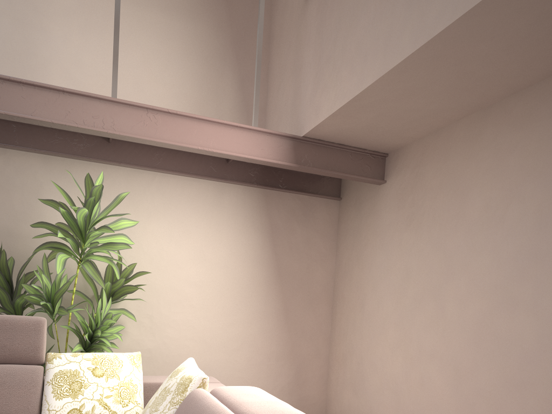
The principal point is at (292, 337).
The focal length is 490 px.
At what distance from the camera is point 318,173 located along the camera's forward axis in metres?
3.42

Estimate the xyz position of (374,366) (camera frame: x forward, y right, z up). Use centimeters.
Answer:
(363, 61, -21)

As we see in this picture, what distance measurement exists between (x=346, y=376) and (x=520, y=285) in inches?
72.6

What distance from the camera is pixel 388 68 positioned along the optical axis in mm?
2331

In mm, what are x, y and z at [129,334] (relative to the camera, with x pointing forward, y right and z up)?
(3682, -1228, 23)

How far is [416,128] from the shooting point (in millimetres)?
3033

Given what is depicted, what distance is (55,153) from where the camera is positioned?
3.36m

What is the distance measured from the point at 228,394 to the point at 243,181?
2.35 metres

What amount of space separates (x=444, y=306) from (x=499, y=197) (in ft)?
2.25

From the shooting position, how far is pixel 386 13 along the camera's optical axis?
2362 mm

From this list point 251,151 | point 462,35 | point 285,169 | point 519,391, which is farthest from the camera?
point 285,169

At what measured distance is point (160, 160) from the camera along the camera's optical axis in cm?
365

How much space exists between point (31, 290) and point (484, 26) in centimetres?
263

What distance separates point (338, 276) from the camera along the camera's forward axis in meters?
4.22

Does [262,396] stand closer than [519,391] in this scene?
Yes

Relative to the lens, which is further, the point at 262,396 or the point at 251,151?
the point at 251,151

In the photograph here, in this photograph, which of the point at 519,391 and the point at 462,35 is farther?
the point at 519,391

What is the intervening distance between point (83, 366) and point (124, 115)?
1.50 m

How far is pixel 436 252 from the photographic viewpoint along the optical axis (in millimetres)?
3011

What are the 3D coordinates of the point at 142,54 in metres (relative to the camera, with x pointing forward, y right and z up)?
(3.65, -1.12, 2.11)

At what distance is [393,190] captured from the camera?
347cm

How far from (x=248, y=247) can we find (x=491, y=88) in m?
2.11

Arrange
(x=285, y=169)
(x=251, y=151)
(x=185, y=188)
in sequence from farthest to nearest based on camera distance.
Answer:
(x=285, y=169) → (x=185, y=188) → (x=251, y=151)
